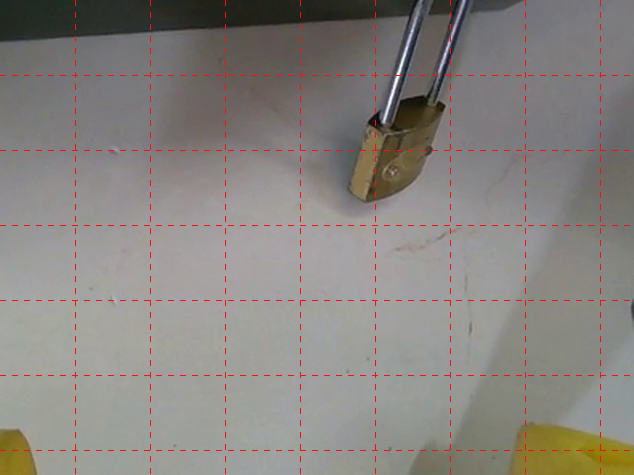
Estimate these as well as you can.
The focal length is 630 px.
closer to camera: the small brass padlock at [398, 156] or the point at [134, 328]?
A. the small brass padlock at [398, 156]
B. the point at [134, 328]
B. the point at [134, 328]

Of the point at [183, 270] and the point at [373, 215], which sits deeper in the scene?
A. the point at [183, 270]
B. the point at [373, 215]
B. the point at [373, 215]

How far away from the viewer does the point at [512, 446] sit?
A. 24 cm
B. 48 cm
A. 24 cm

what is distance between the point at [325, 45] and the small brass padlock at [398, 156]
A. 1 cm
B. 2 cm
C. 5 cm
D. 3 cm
C. 5 cm

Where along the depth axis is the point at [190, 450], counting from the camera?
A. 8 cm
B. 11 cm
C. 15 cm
C. 15 cm

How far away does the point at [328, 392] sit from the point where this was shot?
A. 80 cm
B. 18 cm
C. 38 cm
B. 18 cm

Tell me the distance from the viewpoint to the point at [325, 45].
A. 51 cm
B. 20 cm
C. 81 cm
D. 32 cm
B. 20 cm

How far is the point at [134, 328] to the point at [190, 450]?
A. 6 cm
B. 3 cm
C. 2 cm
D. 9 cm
B. 3 cm

